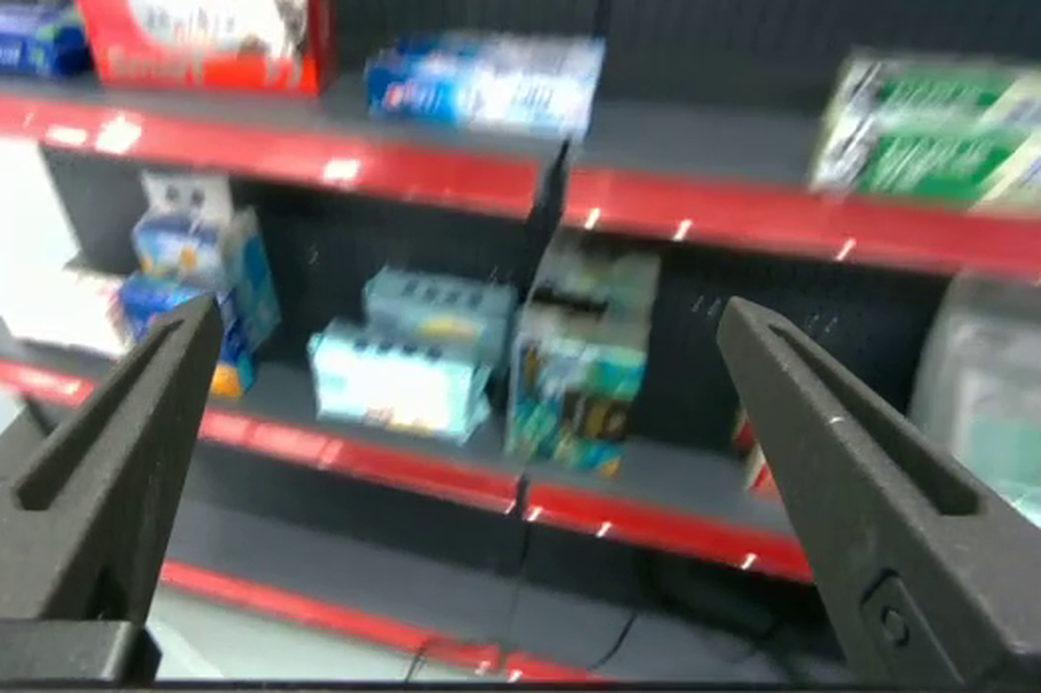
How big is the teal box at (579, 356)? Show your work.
Actual size ≈ 25.9 cm
Opposite edges: (559, 462), (600, 250)
Size in the image = √((600 - 559)² + (462 - 250)²) = 216 px
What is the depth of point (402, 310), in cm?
86.2
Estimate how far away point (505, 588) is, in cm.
105.0
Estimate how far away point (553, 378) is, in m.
0.698
